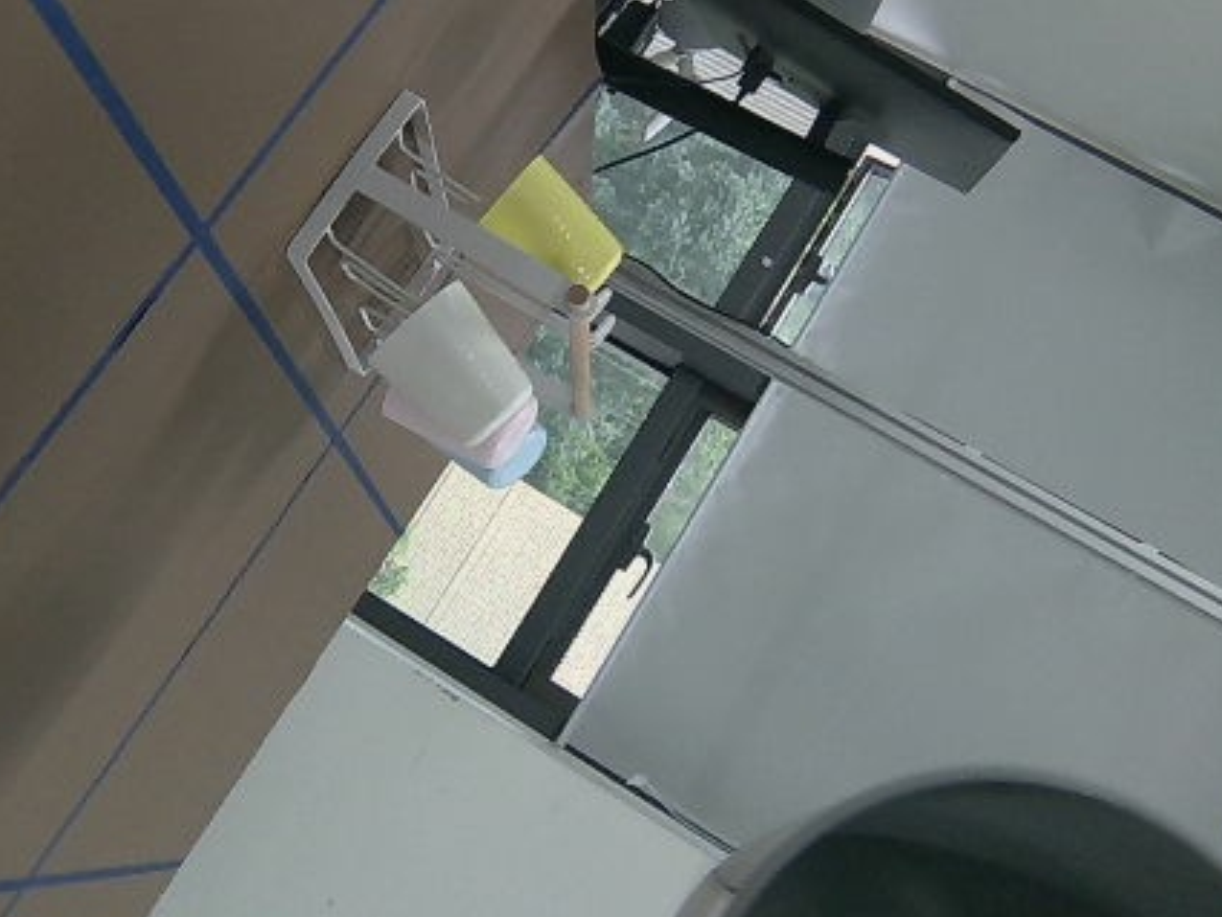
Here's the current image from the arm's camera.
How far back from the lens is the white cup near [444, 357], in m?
about 0.788 m
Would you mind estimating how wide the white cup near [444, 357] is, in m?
about 0.082 m
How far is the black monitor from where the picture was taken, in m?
about 1.136 m
